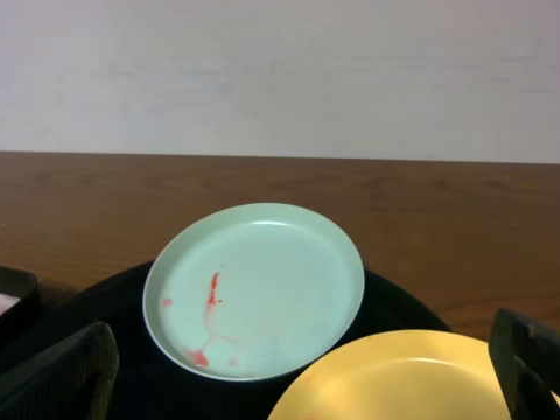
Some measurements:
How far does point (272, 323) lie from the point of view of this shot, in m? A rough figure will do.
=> 0.31 m
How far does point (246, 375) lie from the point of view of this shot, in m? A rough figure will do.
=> 0.27 m
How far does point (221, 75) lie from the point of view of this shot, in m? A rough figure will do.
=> 0.58 m
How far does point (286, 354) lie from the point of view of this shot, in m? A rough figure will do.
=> 0.29 m
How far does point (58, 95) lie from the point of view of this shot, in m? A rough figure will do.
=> 0.64 m
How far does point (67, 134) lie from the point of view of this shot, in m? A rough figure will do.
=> 0.68 m
